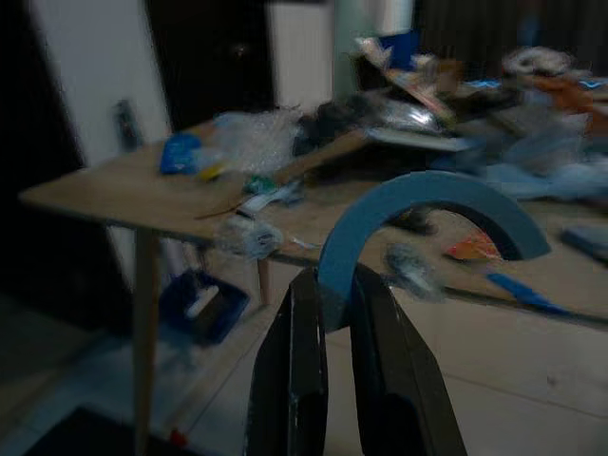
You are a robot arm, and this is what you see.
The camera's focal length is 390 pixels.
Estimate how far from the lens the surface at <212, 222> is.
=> about 49.3 cm
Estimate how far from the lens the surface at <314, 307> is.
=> about 8.3 cm
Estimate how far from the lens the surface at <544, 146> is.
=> about 47.2 cm
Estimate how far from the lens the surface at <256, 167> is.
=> about 61.9 cm
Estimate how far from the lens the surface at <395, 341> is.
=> about 7.5 cm
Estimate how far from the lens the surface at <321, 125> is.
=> about 61.1 cm
